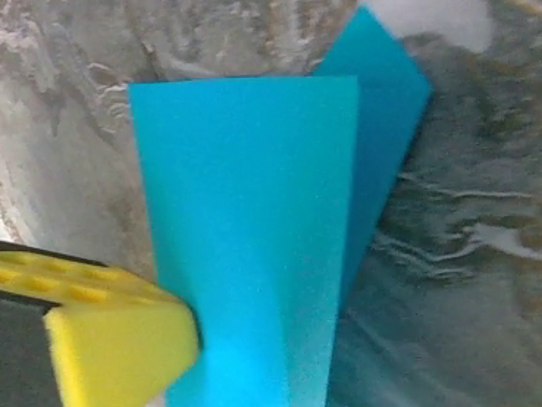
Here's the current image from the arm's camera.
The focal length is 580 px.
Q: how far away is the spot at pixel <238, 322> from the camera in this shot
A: Along the camera's viewing axis, the spot at pixel <238, 322> is 12.9cm out.
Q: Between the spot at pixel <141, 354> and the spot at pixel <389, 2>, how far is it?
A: The segment joining the spot at pixel <389, 2> and the spot at pixel <141, 354> has a length of 9.2cm.
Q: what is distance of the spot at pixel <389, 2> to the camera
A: Looking through the camera, the spot at pixel <389, 2> is about 8.9cm away.
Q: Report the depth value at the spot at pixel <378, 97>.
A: The camera is separated from the spot at pixel <378, 97> by 9.3cm.
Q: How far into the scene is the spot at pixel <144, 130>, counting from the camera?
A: The spot at pixel <144, 130> has a depth from the camera of 13.9cm.
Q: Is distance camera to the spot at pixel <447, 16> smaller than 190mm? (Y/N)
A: Y.
